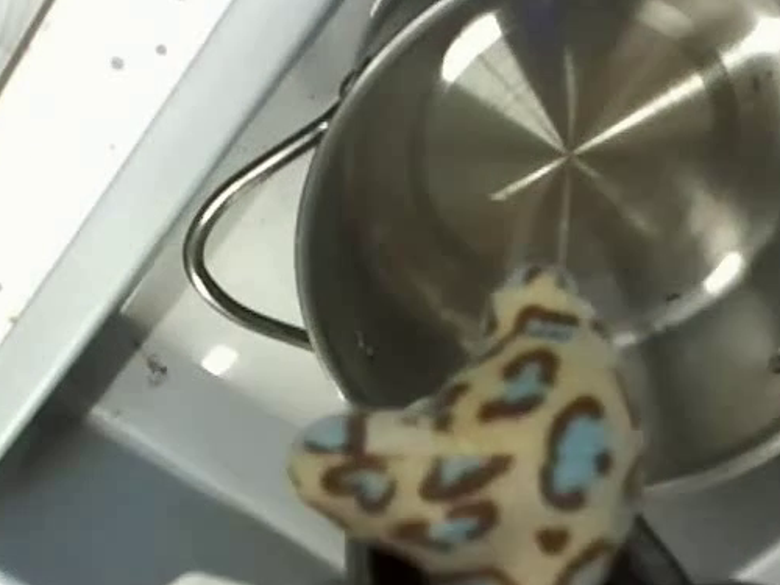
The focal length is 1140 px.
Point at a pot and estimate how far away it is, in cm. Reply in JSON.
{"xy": [631, 167], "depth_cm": 25.9}
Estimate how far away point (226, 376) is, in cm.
34.6
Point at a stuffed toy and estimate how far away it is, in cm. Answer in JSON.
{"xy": [509, 476], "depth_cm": 13.5}
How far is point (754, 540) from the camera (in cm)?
26.6
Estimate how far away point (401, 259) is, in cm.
28.3
